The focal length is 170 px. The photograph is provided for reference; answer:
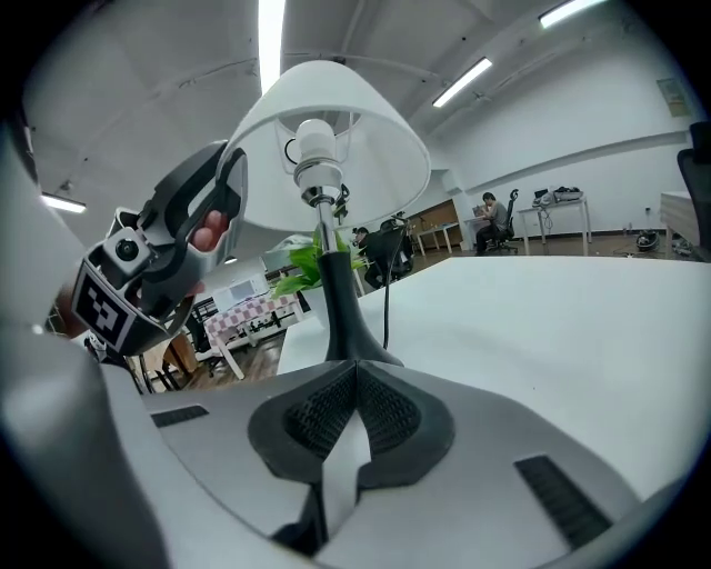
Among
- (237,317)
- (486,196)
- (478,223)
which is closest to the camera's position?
(237,317)

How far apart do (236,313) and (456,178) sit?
517.4 cm

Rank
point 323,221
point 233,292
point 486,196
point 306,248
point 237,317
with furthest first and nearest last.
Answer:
1. point 486,196
2. point 233,292
3. point 237,317
4. point 306,248
5. point 323,221

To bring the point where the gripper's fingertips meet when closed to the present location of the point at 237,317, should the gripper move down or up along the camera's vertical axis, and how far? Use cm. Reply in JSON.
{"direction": "down", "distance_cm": 33.5}

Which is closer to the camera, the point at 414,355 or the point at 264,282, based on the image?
the point at 414,355

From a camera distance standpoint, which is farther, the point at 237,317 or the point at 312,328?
the point at 237,317

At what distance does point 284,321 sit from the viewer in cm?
290.6

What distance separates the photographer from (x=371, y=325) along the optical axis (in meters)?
0.33

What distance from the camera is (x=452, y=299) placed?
0.31 metres

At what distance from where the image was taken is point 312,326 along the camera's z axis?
1.325ft

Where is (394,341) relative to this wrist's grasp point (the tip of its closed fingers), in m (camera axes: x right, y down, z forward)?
(0.066, 0.045, 0.146)

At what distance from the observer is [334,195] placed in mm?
184

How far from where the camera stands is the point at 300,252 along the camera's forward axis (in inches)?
11.76

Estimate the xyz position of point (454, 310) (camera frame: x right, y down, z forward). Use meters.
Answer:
(0.173, 0.056, 0.272)

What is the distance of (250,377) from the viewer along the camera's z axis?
1540mm

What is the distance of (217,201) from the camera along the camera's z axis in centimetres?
10.6

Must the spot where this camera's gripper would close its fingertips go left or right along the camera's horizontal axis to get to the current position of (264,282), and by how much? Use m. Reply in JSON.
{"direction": "left", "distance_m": 1.156}

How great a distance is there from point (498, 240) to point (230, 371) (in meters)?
4.83

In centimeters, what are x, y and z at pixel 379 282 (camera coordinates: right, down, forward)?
(38.1, 6.4, 288.5)

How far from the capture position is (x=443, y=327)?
24.1 cm

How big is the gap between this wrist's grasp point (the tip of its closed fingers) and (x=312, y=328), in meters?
0.31

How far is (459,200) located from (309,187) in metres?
4.95

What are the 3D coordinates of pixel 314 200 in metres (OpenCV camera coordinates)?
(-0.048, -0.090, 0.179)

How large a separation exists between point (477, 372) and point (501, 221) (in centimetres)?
337.4

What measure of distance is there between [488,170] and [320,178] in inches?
178.35

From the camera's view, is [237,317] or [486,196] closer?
[237,317]

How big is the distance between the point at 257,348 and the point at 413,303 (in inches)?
108.25
